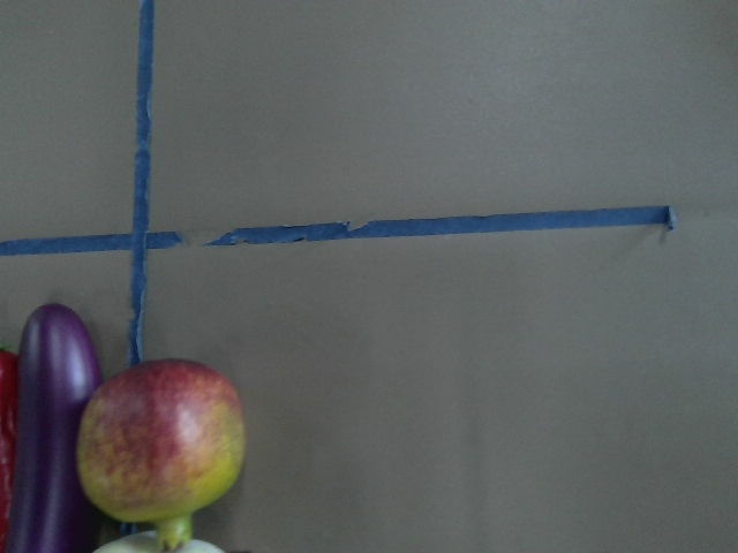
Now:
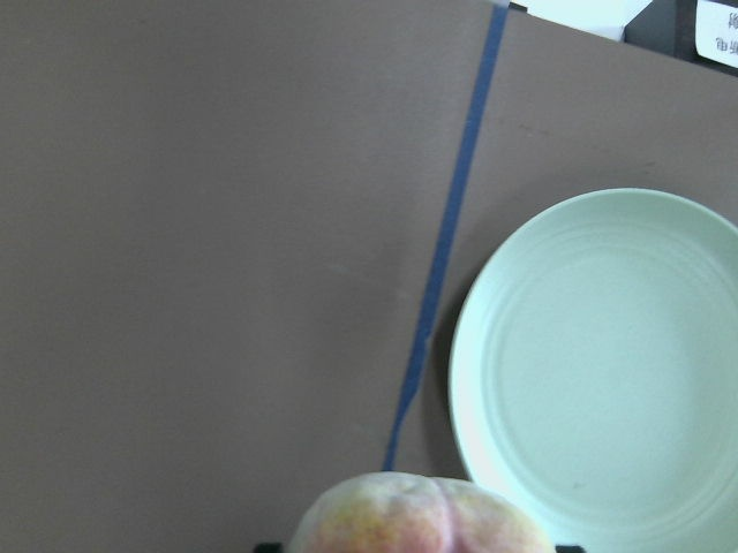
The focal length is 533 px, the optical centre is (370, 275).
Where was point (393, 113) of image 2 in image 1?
out of view
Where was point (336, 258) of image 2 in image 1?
out of view
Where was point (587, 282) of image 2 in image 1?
out of view
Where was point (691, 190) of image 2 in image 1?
out of view
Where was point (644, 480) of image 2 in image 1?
out of view
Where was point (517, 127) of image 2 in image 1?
out of view
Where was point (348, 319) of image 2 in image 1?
out of view
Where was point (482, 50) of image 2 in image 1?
out of view
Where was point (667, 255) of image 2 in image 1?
out of view
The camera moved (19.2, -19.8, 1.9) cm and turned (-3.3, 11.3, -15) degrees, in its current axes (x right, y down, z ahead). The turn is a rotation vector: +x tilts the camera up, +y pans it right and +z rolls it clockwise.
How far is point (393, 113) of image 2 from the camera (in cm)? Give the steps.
Match in image 1: out of view, so can't triangulate
Depth ≈ 34.4 cm
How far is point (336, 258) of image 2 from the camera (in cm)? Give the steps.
Match in image 1: out of view, so can't triangulate
Depth ≈ 33.1 cm
